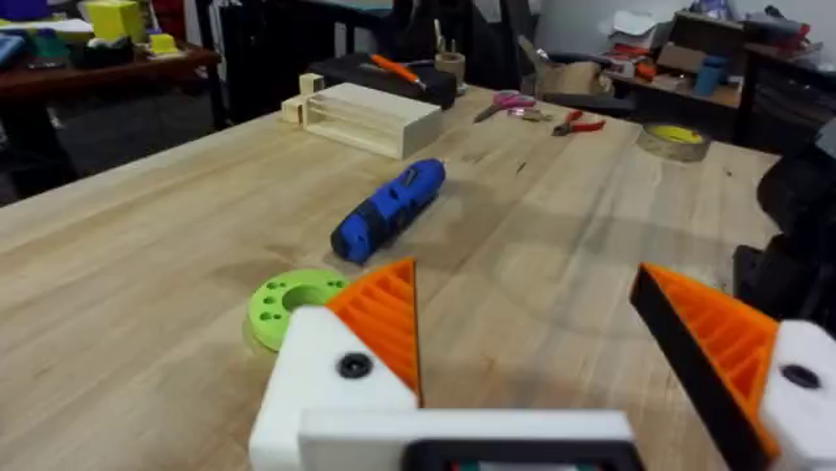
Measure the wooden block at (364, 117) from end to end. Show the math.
Actual span ≈ 20.8 cm
Edges: (308, 103), (437, 137)
Apparent span = sqrt((437 - 308)^2 + (137 - 103)^2) = 133 px
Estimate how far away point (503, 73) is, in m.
1.630
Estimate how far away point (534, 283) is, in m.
0.463
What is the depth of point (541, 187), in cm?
63.7
